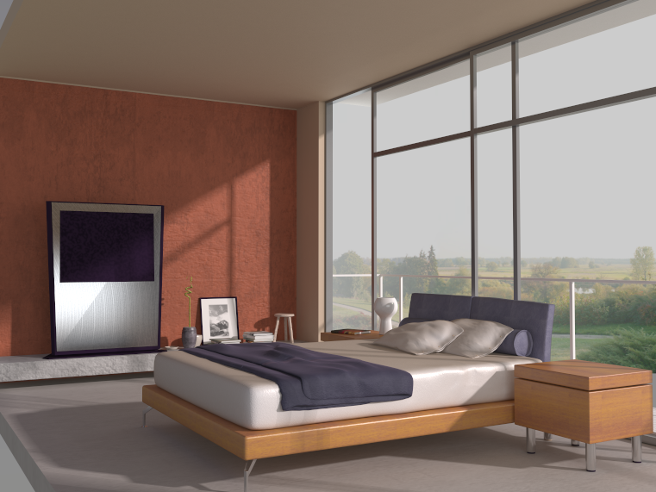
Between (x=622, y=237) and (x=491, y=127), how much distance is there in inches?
777

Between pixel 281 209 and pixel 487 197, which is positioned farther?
pixel 487 197

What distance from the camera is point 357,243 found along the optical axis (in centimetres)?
2607

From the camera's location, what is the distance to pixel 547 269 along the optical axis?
24.9m

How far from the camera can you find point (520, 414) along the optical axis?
493 cm

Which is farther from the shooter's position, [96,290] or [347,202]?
[347,202]

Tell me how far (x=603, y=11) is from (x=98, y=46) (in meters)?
4.28

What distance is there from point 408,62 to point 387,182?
18.7 m

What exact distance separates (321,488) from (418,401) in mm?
878

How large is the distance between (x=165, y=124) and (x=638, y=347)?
2010cm

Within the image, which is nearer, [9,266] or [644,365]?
[9,266]

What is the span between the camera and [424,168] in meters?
25.7

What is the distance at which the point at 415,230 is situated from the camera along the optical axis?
2573 cm

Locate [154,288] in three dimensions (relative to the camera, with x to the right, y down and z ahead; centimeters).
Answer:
(-185, 45, 823)

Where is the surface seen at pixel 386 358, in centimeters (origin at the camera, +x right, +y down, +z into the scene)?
(41, 78, 532)

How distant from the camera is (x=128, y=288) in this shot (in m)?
8.09

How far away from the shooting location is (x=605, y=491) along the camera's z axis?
162 inches

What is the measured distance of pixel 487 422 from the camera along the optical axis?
4909mm

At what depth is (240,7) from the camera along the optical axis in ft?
18.9

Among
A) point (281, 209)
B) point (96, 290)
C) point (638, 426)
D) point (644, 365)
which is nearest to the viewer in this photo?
point (638, 426)

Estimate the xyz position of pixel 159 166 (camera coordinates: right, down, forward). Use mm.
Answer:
(-1914, -904, 8731)

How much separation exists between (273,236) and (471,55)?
11.9 feet

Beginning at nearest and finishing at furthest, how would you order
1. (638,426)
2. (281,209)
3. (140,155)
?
(638,426) → (140,155) → (281,209)
